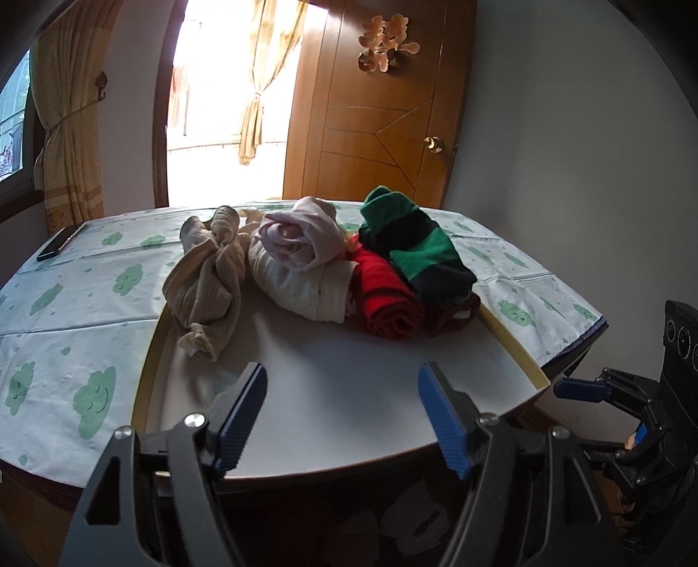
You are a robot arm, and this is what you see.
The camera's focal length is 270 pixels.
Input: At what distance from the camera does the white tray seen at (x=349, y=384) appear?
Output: About 0.21 m.
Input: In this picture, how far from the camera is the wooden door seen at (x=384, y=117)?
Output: About 0.94 m.
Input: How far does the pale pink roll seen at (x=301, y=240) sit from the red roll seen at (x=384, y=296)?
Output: About 0.08 m.
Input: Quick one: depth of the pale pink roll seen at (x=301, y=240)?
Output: About 0.21 m.
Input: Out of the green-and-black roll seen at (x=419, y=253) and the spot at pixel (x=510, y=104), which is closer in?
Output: The green-and-black roll seen at (x=419, y=253).
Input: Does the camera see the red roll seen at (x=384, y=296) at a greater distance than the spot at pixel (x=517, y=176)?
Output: No.
